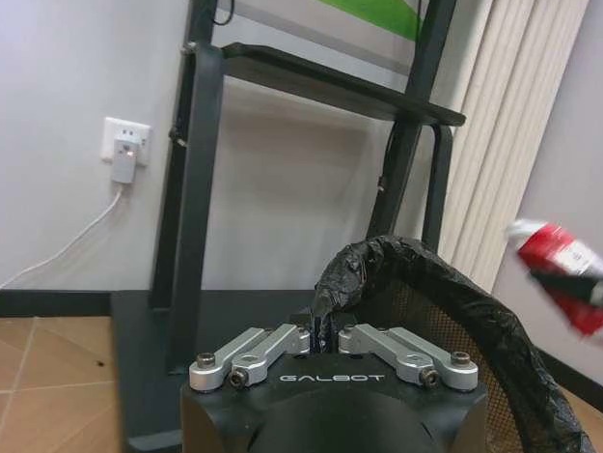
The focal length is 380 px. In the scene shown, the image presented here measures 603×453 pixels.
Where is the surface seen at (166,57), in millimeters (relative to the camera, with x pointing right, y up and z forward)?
(-270, 338, 759)

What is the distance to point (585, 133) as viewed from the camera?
1022 mm

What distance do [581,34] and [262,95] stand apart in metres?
0.906

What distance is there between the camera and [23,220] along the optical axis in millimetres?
736

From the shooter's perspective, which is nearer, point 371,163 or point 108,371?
point 108,371

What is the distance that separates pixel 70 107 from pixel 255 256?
50.8 cm

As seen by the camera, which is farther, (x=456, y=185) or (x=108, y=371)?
(x=456, y=185)

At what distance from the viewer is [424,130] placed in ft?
3.292

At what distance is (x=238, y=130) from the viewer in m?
0.861

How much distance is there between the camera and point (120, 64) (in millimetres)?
728

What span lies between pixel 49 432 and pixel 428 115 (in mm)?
817

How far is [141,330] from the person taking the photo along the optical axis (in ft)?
2.212

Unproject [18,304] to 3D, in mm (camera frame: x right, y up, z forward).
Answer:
(-580, -161, 768)

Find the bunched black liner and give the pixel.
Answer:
[325, 307]

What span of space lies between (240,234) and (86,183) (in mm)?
351

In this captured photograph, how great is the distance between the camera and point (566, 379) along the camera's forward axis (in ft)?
3.298

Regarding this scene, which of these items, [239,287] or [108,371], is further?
[239,287]

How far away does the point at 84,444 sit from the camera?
529mm
